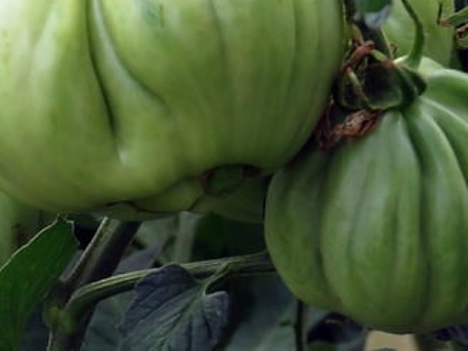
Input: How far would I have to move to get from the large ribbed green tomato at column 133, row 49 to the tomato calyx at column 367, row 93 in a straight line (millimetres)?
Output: From the large ribbed green tomato at column 133, row 49 to the tomato calyx at column 367, row 93 it is 71 millimetres.
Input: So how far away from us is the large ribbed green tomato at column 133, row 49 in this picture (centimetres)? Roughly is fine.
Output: In camera coordinates, the large ribbed green tomato at column 133, row 49 has a depth of 49 centimetres.
